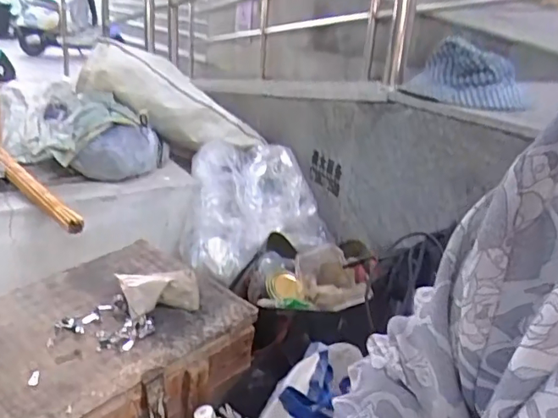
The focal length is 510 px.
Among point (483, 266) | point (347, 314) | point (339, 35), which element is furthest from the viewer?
point (339, 35)

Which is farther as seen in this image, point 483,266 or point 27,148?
point 27,148

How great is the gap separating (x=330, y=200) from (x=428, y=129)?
35.5cm

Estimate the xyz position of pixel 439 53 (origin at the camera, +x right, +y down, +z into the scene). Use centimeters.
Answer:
(31.4, -30.6, 102.0)

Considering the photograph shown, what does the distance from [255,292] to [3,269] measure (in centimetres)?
59.6

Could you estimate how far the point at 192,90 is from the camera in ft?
4.108

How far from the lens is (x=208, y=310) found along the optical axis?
899mm

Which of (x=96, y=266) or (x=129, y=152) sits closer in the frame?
(x=96, y=266)

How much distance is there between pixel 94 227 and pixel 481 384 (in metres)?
1.052

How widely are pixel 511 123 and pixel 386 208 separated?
1.105 ft

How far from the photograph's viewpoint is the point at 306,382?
0.723m

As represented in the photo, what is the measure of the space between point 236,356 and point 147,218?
48.3cm

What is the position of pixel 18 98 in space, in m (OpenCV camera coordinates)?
(-0.717, -0.304, 1.362)

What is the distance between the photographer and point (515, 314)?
0.863ft

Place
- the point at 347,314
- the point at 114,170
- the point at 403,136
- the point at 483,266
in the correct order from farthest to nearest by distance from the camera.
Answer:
the point at 114,170 → the point at 403,136 → the point at 347,314 → the point at 483,266

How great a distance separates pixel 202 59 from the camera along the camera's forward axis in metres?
2.393

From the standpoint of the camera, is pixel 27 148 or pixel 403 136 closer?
pixel 403 136

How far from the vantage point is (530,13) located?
1.523 metres

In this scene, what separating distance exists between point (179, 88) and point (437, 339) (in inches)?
43.18

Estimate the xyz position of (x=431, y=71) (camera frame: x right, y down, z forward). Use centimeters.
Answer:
(30.0, -27.2, 102.4)

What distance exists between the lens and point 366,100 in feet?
3.715

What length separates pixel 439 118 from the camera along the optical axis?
1.008 metres

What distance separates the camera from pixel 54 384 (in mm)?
712
